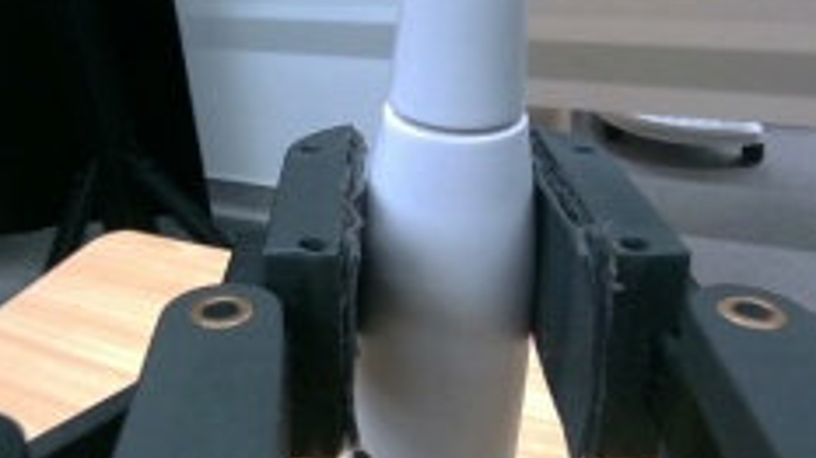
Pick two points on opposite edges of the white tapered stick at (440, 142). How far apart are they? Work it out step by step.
Real size ≈ 1.7 cm
Edges: (378, 139), (525, 148)
Size in the image = sqrt((525 - 378)^2 + (148 - 139)^2) = 147 px
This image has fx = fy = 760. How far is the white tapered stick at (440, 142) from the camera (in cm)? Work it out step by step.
Depth = focal length * real size / size in the image = 760 * 1.7 / 147 = 8.8 cm
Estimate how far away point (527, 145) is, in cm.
9.1
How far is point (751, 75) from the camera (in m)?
1.264
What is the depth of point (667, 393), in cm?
7.4
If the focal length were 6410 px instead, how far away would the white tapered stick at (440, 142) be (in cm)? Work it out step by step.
Depth = focal length * real size / size in the image = 6410 * 1.7 / 147 = 74.1 cm
